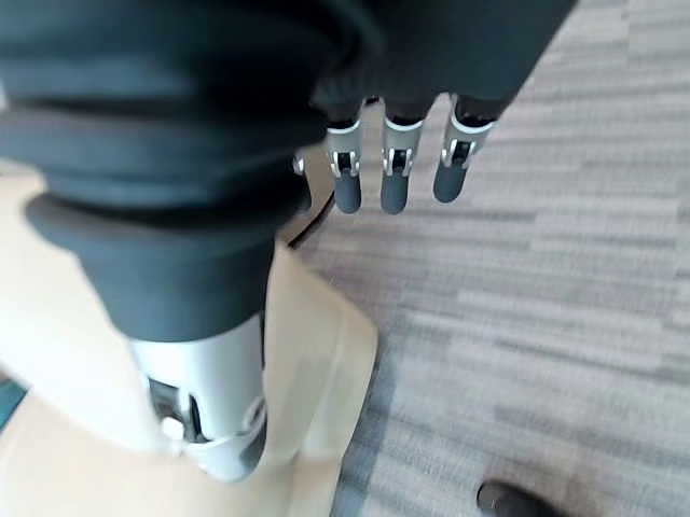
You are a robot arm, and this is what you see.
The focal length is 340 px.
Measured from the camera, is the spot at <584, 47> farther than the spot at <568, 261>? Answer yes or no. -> yes
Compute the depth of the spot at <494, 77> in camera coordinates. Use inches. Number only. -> 2.9
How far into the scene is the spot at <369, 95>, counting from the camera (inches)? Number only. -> 3.1
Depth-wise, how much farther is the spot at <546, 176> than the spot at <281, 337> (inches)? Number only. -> 12.4
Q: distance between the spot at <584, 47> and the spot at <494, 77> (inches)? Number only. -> 40.7
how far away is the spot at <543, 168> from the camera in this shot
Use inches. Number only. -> 27.9
